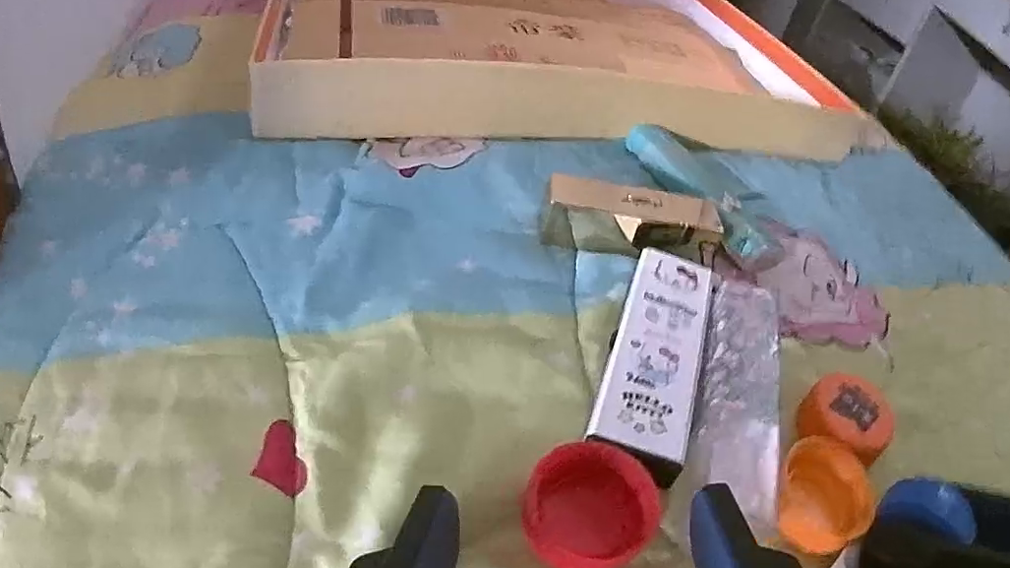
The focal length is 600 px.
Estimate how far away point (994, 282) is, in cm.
28.1
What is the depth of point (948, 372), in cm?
21.1
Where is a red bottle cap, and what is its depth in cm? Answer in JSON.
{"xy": [592, 506], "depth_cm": 13.5}
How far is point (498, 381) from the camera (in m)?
0.16
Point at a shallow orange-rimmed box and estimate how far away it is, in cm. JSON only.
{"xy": [329, 93], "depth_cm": 19.3}
